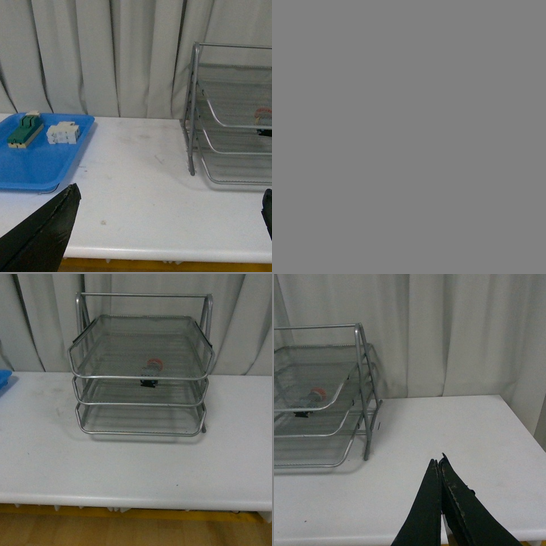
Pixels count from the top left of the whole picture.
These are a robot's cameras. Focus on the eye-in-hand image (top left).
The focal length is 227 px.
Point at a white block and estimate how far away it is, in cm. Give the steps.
Pixel: (63, 133)
Edge pixels: (46, 132), (80, 132)
Span in pixels = 80 - 46 = 34 px
Physical span ≈ 8.5 cm
Distance from the camera = focal length × physical span / span in pixels = 227 × 8.5 / 34 = 56.8 cm
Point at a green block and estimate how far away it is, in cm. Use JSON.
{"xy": [25, 132], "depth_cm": 59.8}
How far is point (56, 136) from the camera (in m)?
0.60
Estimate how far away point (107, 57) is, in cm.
62.9
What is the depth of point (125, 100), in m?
0.70
